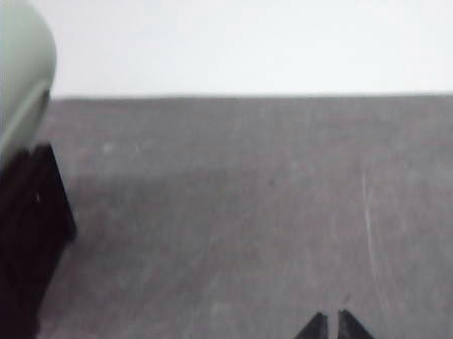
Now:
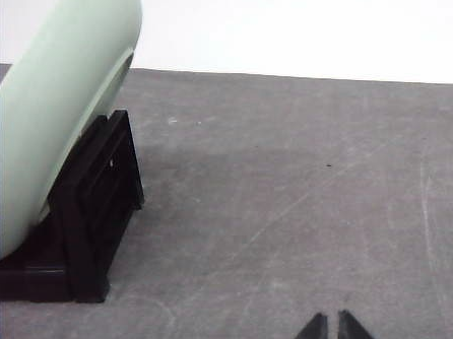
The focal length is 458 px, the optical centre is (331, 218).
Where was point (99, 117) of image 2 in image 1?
[20, 151]
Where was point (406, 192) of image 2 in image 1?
[349, 203]
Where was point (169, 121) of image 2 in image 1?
[104, 148]
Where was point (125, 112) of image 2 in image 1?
[48, 144]
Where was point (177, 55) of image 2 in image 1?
[112, 81]
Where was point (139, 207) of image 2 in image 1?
[71, 240]
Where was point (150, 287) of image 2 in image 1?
[84, 322]
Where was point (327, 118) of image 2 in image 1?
[269, 135]
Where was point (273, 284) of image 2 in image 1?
[215, 307]
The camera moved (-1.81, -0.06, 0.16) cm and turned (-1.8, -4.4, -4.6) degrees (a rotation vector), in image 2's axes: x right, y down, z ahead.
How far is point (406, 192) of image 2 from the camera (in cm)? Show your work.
Match in image 1: (349, 203)
Lens distortion: small
With the camera's turn undone = (349, 203) rotated by (1.8, 4.4, 4.6) degrees = (386, 191)
Disparity in x = 386 − 406 = -20 px
Pixels from centre = 386 − 331 = 55 px
Depth = (focal length × move right − pixels from centre × move ahead) ÷ disparity = (458 × (-1.81) − 55 × 0.16) ÷ (-20) = (-828.98 − 8.8) ÷ (-20) = -837.78 ÷ (-20) = 41.9 cm
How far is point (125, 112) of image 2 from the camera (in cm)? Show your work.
Match in image 1: (48, 144)
Lens distortion: small
With the camera's turn undone = (48, 144) rotated by (1.8, 4.4, 4.6) degrees = (100, 112)
Disparity in x = 100 − 125 = -25 px
Pixels from centre = 100 − 331 = -231 px
Depth = (focal length × move right − pixels from centre × move ahead) ÷ disparity = (458 × (-1.81) − (-231) × 0.16) ÷ (-25) = (-828.98 − (-36.96)) ÷ (-25) = -792.02 ÷ (-25) = 31.7 cm
